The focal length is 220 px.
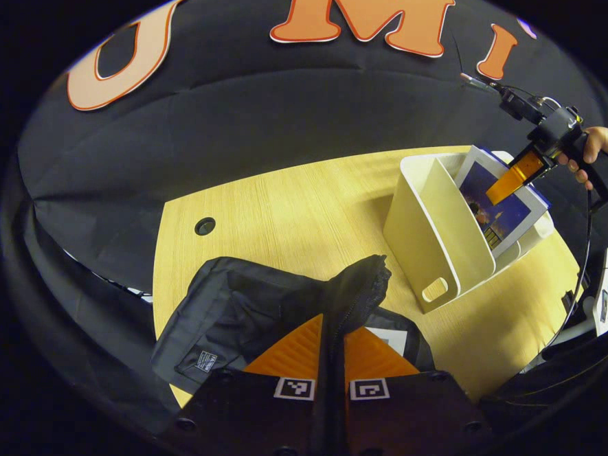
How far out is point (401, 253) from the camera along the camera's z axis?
37.8 centimetres

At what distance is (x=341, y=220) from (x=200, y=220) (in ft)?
1.15

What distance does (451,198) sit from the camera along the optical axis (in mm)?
302

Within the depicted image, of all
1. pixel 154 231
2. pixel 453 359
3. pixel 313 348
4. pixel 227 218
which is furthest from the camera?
pixel 154 231

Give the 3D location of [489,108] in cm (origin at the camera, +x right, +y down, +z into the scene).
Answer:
(56.2, -44.2, 39.6)

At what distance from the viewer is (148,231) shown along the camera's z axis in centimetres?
61.5

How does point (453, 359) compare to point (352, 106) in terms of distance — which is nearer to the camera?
point (453, 359)

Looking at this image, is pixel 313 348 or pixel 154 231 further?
pixel 154 231

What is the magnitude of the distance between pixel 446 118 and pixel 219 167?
639 millimetres

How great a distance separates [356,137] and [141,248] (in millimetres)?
809

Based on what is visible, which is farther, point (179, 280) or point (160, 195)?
point (160, 195)

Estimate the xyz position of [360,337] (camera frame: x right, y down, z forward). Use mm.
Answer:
(30, 70, 106)

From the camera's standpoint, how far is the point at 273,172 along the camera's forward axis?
1.937 ft

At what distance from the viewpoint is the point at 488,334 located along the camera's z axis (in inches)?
10.72

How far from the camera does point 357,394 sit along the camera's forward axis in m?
0.06

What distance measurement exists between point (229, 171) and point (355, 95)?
36.6 centimetres

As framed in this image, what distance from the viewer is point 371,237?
445 millimetres

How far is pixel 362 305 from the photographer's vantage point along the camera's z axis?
0.13 meters

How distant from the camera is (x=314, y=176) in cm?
56.9

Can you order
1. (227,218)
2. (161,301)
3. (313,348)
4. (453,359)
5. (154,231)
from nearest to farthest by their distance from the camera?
(313,348)
(453,359)
(161,301)
(227,218)
(154,231)

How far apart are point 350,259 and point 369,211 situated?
14.7 cm

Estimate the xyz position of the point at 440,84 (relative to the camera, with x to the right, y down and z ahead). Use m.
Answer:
(0.315, -0.402, 0.343)

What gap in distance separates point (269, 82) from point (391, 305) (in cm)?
52.2
